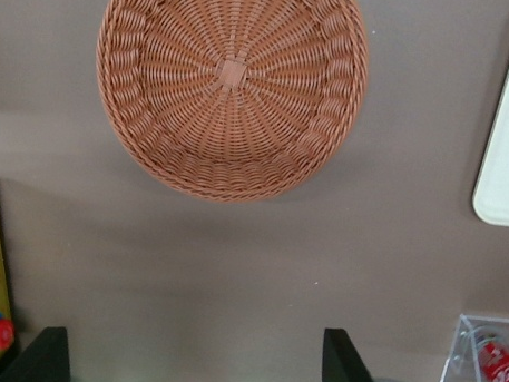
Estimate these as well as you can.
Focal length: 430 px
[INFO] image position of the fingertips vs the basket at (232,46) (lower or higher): Lower.
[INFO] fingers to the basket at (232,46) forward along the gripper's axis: 37 centimeters.
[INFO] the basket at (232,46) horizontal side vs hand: Right.
